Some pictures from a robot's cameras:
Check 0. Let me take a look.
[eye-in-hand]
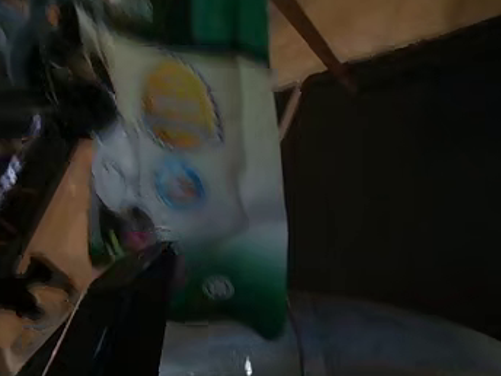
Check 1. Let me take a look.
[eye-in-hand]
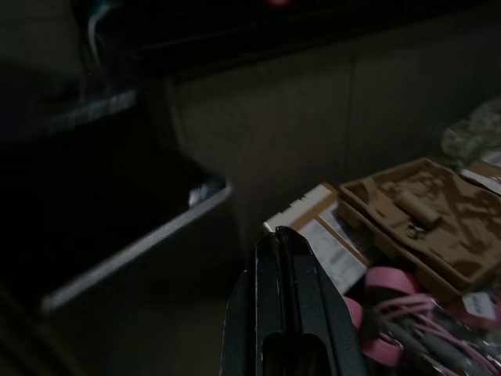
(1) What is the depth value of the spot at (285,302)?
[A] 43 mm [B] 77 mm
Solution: B
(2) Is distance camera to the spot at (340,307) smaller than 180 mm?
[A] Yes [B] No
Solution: A
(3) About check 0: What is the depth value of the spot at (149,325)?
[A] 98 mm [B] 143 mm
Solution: A
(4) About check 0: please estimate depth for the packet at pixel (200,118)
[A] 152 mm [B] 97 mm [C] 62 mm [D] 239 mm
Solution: A
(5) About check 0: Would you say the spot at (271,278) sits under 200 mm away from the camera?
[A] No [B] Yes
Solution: B
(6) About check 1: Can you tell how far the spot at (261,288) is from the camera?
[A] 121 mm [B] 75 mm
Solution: B
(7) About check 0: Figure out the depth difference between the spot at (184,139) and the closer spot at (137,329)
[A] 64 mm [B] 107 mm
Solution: A
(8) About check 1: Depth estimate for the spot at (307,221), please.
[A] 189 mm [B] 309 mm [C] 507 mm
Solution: C
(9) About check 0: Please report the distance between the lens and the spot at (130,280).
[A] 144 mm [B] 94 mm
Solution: B
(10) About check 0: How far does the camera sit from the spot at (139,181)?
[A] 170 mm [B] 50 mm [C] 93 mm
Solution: A
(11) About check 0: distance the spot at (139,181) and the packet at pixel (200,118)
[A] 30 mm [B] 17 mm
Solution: A
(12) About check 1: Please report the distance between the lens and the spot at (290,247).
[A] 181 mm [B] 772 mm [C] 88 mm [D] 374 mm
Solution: C
